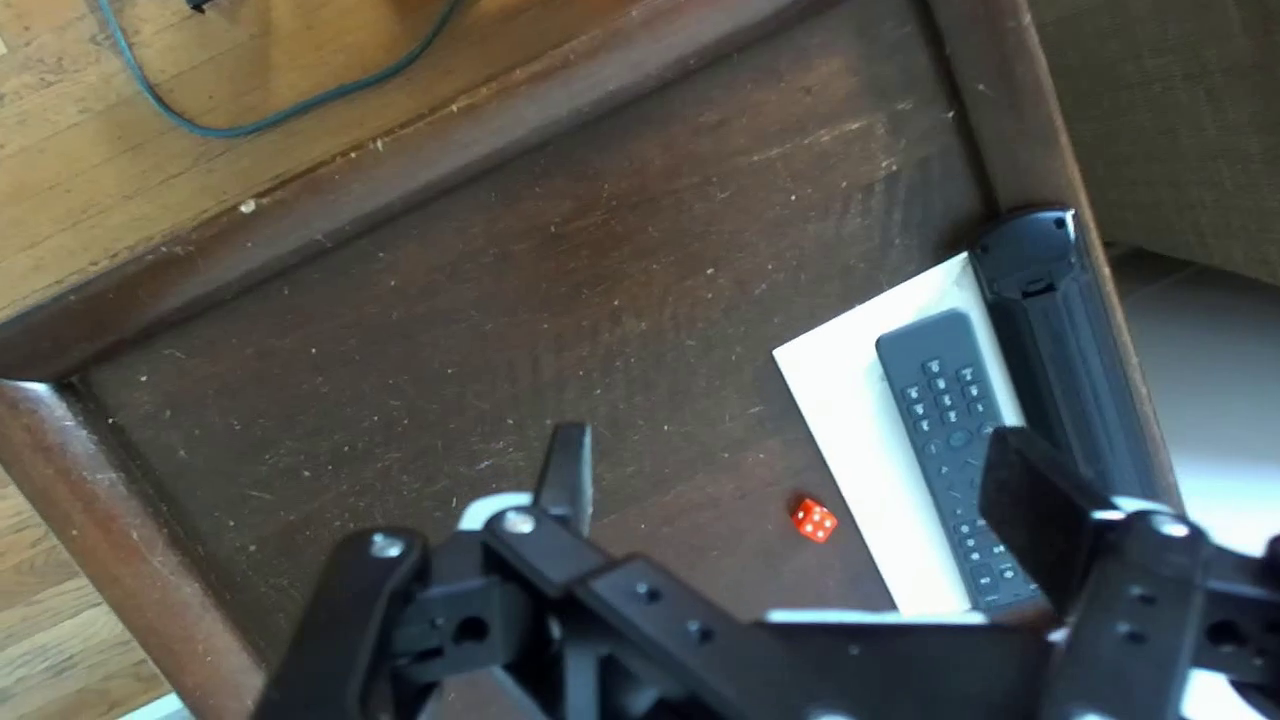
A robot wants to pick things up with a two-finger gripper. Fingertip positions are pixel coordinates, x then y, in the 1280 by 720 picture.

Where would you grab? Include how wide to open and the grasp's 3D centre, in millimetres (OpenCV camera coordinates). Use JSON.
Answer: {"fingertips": [[780, 536], [841, 495]], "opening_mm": 40, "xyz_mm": [89, 83, 396]}

